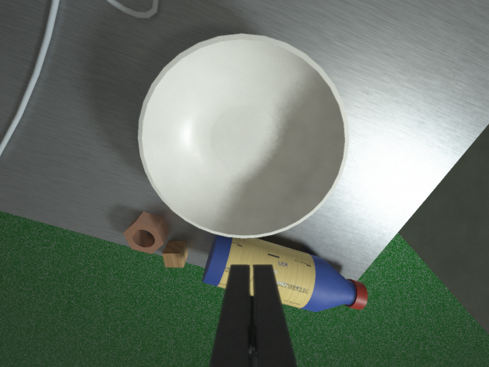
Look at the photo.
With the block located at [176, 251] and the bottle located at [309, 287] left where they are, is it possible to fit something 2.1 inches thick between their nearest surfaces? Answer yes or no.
No

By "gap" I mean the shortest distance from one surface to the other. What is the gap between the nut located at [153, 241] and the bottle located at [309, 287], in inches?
2.0

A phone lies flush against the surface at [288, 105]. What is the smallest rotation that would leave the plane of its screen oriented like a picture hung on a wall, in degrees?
58

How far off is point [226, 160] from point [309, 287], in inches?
5.9

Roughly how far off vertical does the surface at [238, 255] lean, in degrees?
35

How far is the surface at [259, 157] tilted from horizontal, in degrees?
0

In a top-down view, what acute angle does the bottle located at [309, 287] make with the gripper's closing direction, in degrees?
21

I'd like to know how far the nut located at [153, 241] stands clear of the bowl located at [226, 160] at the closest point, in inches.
2.2

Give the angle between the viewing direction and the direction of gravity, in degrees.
27

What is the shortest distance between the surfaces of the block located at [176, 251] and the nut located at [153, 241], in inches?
0.3

